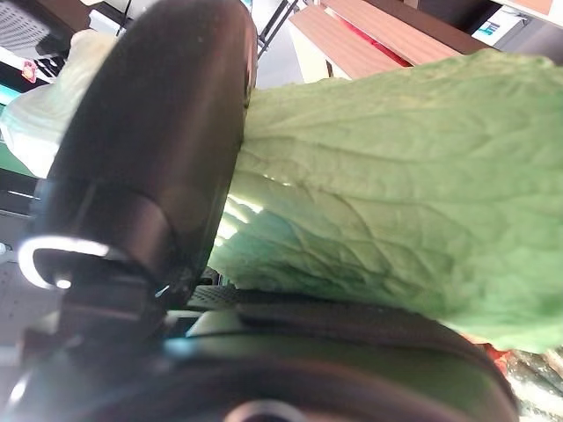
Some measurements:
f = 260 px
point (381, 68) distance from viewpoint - 15.0 in
